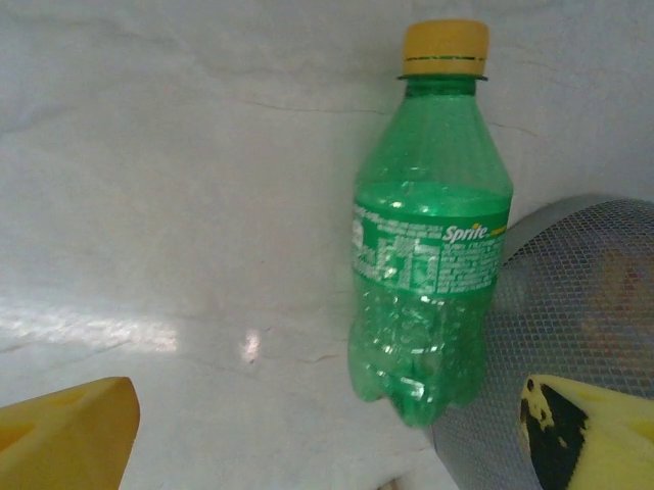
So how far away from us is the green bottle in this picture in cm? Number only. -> 14
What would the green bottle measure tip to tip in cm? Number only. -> 15
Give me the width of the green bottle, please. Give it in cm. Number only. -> 6
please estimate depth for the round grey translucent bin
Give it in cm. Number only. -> 17
